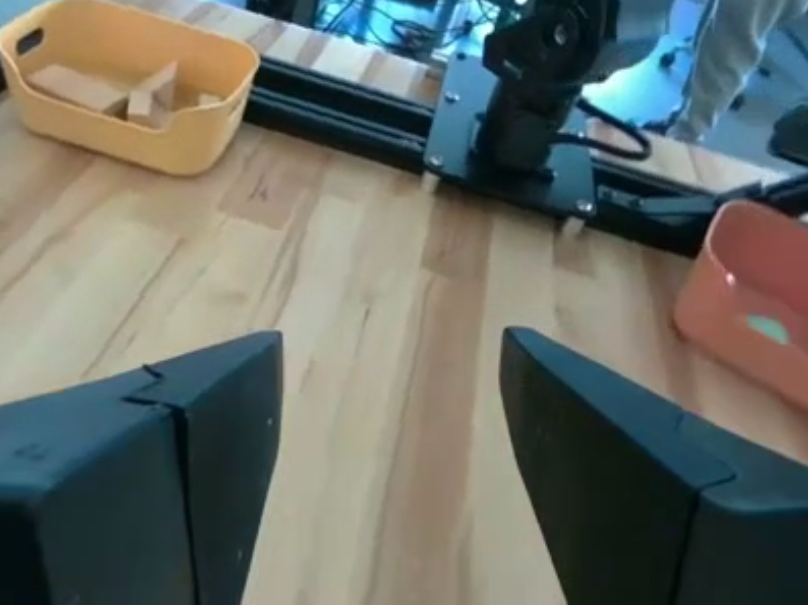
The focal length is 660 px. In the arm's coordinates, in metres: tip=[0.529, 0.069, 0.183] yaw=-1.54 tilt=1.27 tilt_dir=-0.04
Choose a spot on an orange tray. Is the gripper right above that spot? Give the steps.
Orange tray: at (764, 265)
Spot straight below the gripper: below the image
Offset right in the image ≈ 0.314 m
Offset up in the image ≈ 0.261 m
Image right, in the arm's axes = (cos(yaw), sin(yaw)) = (cos(-1.54), sin(-1.54)) = (0.031, -1.000)
Image up, in the arm's axes = (-sin(yaw), cos(yaw)) = (1.000, 0.031)
Move = offset right × image right + offset up × image up = 0.314 × (0.031, -1.000) + 0.261 × (1.000, 0.031) = (0.271, -0.306) m
Goal = tip + move = (0.529, 0.069) + (0.271, -0.306) = (0.800, -0.237) m
Distance to move = √(0.271² + (-0.306)²) = 0.409 m
Lined up (within 0.02 m)? 0.409 ≥ 0.02, so no
